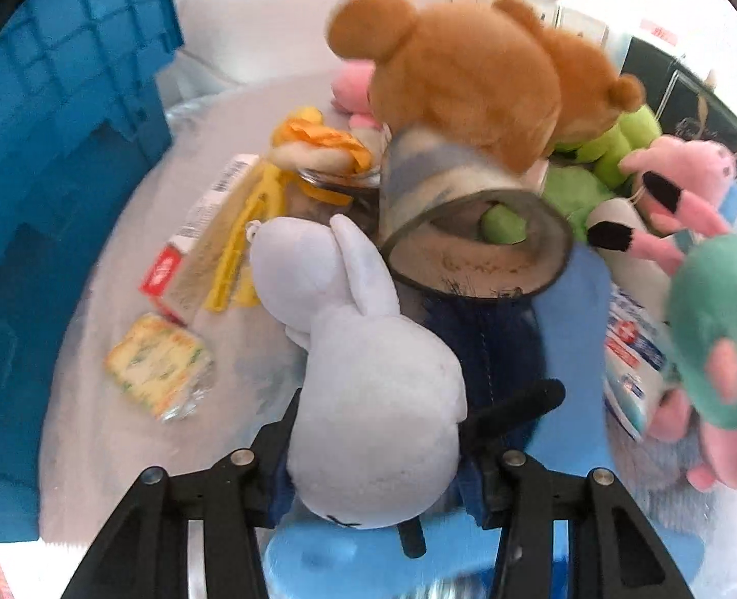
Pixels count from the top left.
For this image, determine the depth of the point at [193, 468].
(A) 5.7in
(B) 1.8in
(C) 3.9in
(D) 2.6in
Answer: A
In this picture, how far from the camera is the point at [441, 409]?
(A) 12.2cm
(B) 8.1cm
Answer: B
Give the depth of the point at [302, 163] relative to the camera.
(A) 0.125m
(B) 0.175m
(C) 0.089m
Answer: B
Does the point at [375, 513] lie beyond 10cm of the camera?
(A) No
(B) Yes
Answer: A
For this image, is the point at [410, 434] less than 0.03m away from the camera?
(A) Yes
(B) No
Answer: B
